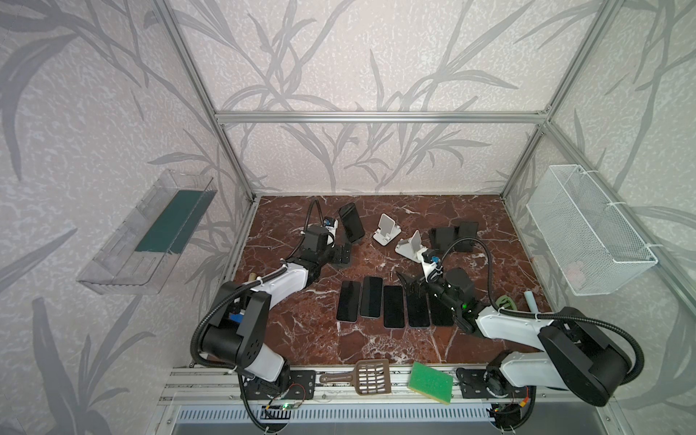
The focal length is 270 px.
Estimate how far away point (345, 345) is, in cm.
83.0
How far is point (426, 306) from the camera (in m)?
0.901
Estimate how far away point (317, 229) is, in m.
0.762
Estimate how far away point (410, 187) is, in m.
1.272
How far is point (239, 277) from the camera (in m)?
0.985
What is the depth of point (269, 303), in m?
0.488
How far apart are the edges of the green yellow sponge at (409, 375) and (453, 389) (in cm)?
12.2
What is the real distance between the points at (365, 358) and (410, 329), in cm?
16.4
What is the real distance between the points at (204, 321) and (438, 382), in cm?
63.1
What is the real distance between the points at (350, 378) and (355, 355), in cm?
6.9
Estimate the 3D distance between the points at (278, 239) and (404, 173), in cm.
61.9
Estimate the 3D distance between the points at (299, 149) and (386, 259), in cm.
57.4
